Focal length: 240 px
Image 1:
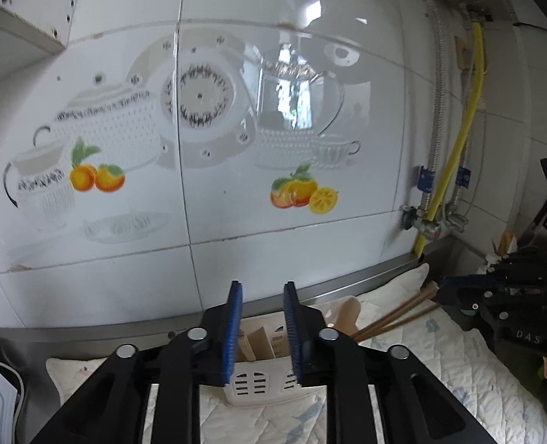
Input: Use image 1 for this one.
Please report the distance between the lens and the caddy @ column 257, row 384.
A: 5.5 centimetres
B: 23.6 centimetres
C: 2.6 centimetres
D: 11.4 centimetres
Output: B
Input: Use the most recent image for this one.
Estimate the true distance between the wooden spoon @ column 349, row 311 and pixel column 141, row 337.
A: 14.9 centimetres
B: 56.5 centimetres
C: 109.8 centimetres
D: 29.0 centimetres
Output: D
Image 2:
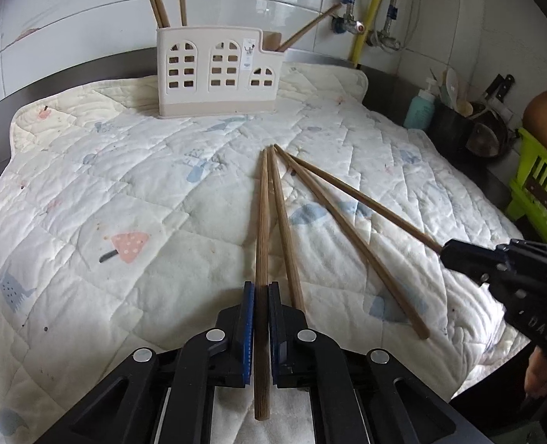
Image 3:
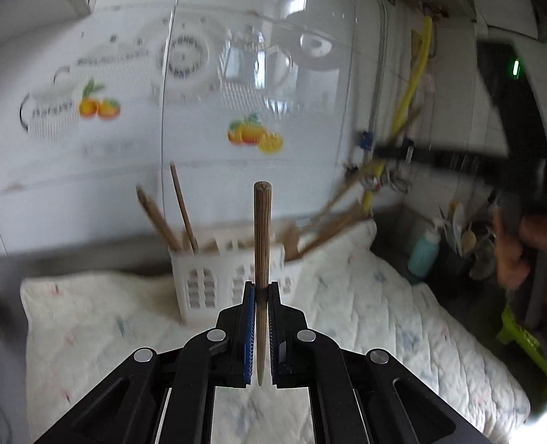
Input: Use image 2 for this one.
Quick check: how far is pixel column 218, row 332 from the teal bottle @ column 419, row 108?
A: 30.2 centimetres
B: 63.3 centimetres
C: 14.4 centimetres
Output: B
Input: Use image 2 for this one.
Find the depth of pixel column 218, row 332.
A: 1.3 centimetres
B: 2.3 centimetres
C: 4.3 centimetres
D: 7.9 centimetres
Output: D
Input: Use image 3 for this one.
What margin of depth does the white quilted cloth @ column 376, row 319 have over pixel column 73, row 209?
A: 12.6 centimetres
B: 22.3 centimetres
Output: A
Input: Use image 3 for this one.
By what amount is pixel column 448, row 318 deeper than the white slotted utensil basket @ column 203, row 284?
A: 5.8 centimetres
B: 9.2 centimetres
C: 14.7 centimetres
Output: B
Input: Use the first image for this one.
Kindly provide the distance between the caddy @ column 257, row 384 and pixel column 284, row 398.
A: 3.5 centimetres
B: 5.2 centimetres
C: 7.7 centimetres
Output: C
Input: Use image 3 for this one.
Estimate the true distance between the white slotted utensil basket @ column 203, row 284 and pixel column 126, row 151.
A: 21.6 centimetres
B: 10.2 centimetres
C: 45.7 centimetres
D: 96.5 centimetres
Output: A
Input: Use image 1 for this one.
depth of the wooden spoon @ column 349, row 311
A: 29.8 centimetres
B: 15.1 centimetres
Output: A
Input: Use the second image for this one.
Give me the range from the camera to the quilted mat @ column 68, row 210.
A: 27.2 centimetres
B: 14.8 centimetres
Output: B
